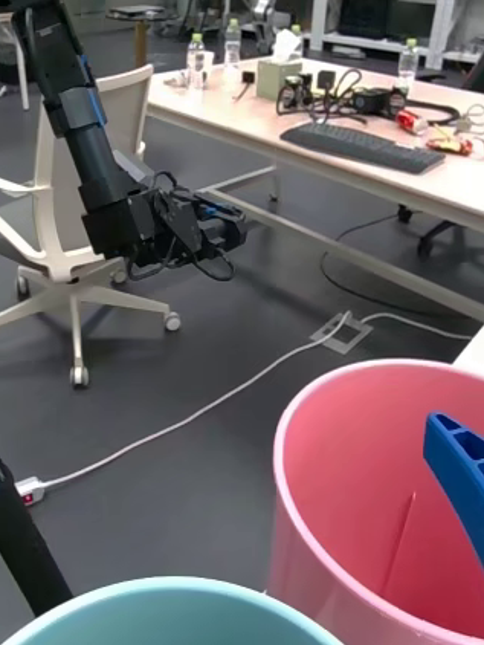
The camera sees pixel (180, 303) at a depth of 234.9 centimetres.
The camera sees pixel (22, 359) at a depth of 201.3 centimetres.
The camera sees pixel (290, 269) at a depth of 261.1 centimetres.
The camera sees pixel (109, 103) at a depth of 162.0 centimetres.
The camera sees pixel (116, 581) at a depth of 138.1 centimetres.
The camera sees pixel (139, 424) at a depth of 179.1 centimetres.
